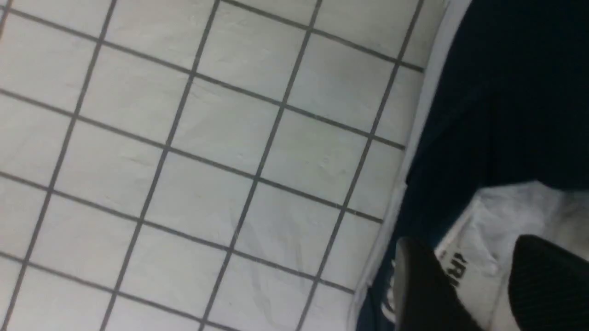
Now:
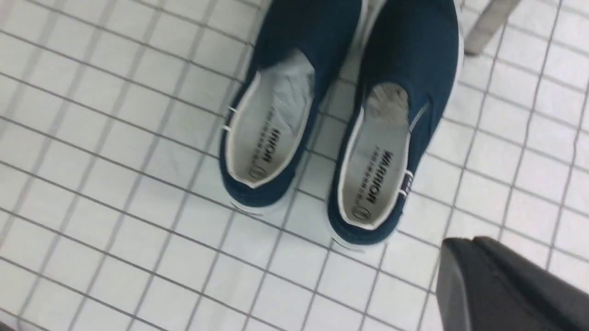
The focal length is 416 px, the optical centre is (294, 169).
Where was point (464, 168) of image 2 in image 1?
out of view
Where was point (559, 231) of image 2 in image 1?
out of view
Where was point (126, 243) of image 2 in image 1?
out of view
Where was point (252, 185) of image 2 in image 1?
out of view
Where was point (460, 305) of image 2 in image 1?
on the gripper
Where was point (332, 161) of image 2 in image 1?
hidden
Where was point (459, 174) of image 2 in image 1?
out of view
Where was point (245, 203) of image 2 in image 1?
out of view
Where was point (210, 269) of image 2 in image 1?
out of view
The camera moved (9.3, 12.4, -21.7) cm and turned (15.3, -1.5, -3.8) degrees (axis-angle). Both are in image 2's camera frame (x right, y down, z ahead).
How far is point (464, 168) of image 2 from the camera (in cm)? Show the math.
In image 1: out of view, so can't triangulate
Depth by eye: about 40.0 cm
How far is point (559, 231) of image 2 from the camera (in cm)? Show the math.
In image 1: out of view, so can't triangulate
Depth by eye: about 38.6 cm
